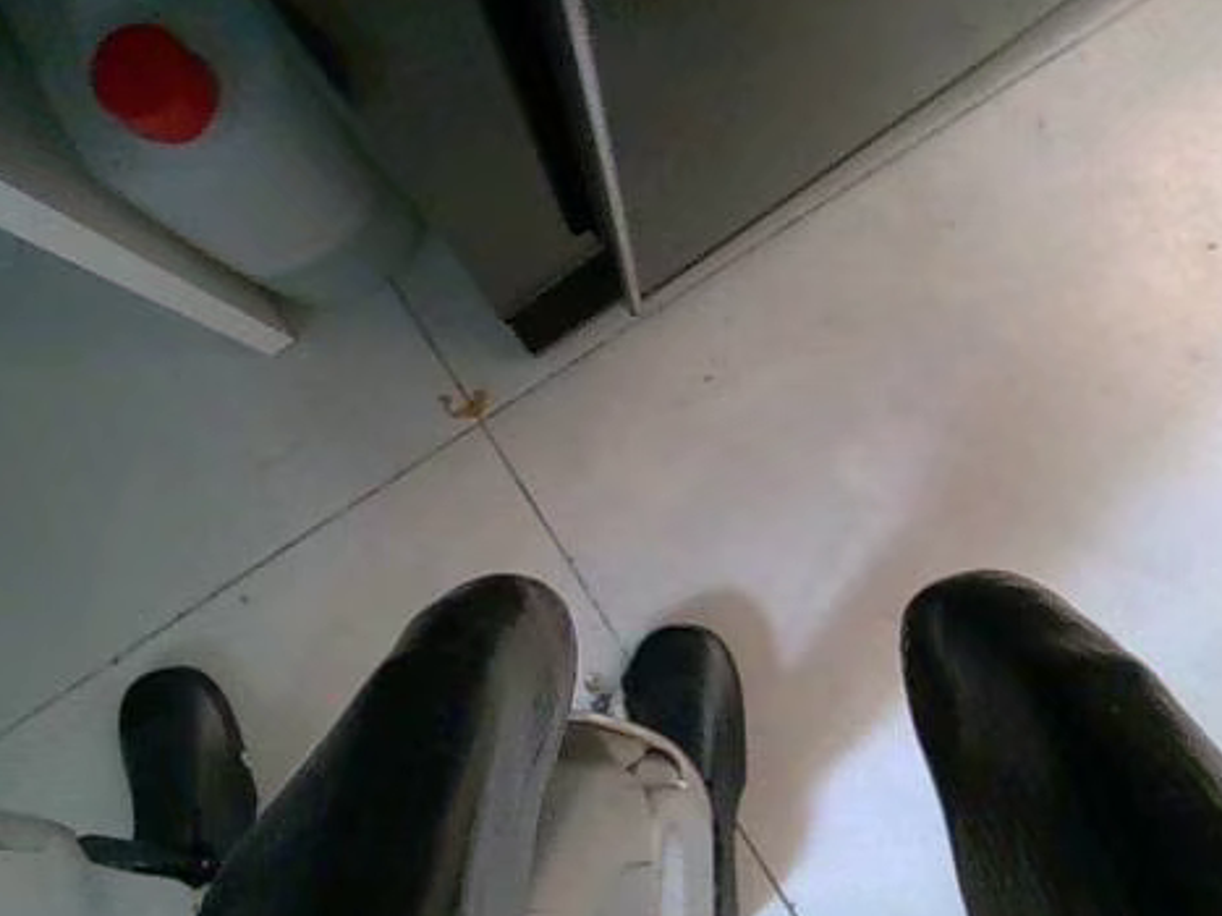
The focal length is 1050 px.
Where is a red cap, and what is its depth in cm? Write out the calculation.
Location: (153, 82)
Edges: (123, 122), (184, 47)
Size in pixels = sqrt((184 - 123)**2 + (122 - 47)**2) = 97 px
Physical size ~ 4.1 cm
Depth = focal length * physical size / size in pixels = 1050 * 4.1 / 97 = 44.4 cm
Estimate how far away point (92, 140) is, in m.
0.443
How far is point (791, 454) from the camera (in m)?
0.650
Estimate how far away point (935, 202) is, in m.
0.649
